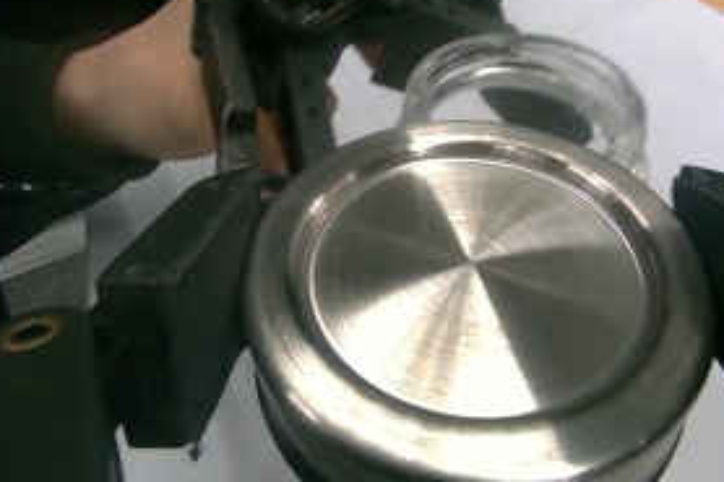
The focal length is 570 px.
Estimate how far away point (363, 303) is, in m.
0.077
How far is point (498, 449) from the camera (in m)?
0.063
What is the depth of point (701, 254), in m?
0.086
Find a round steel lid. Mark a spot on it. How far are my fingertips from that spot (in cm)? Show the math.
Where the fingertips would meet: pixel (460, 201), depth ≈ 11.2 cm
Round steel lid: pixel (475, 298), depth ≈ 7.8 cm
Ahead = object depth - fingertip depth = 7.8 - 11.2 = -3.4 cm
Right of the fingertips ≈ -0.1 cm
Down from the fingertips ≈ 1.1 cm
Total distance = √(ahead² + right² + down²) = √((-3.4)² + (-0.1)² + 1.1²) = 3.6 cm
